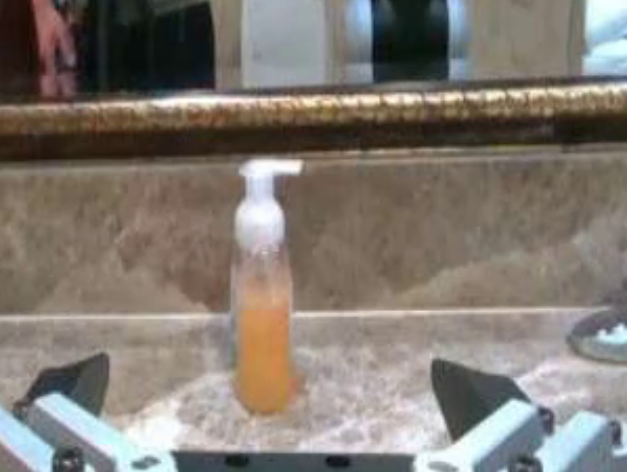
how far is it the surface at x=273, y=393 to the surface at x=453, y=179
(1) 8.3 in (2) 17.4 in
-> (1) 8.3 in
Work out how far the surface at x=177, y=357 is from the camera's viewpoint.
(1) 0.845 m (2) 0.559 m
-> (2) 0.559 m
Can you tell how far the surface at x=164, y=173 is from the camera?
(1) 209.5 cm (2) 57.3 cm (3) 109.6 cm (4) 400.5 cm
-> (2) 57.3 cm
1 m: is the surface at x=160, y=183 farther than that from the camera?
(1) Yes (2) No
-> (2) No
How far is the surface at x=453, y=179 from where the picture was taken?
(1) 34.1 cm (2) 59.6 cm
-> (2) 59.6 cm
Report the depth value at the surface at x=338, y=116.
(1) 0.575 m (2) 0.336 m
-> (1) 0.575 m
